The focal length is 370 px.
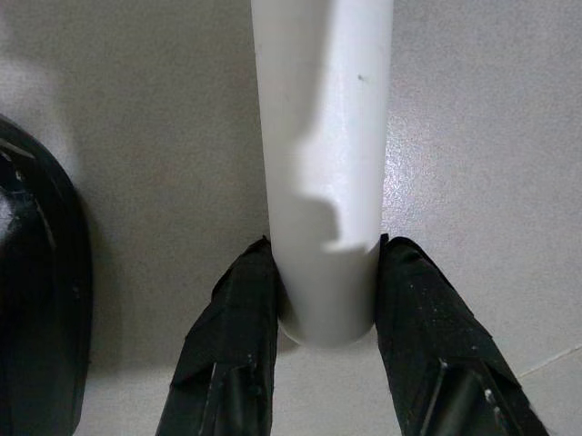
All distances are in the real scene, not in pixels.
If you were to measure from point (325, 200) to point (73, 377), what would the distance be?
0.275 ft

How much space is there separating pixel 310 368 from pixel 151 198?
6.8 cm

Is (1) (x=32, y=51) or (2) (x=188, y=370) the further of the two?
(1) (x=32, y=51)

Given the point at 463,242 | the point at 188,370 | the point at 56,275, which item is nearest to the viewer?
the point at 188,370

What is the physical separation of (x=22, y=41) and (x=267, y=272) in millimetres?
79

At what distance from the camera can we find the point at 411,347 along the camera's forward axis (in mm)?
68

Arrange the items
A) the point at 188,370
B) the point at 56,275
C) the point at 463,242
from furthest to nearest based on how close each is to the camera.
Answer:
the point at 463,242, the point at 56,275, the point at 188,370

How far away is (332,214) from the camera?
76mm

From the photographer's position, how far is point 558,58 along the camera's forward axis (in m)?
0.099

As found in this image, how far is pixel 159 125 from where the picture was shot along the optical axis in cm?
9.5

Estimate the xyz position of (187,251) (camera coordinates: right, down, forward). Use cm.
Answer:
(-2.9, 1.0, 10.4)

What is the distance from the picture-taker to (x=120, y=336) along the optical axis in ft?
0.359

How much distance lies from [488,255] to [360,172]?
0.064 m

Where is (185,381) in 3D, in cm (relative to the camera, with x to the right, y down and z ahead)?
(-1.7, 2.7, 6.0)

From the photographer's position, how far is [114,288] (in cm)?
10.5

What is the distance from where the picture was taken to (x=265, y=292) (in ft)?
0.244

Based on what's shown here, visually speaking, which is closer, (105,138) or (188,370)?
(188,370)

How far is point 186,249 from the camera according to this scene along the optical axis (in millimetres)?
104

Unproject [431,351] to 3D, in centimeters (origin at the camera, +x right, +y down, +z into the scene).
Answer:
(2.3, 2.3, 6.2)

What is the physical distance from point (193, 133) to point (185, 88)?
0.011m

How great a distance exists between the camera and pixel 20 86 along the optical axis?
90 millimetres

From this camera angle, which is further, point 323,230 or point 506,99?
point 506,99
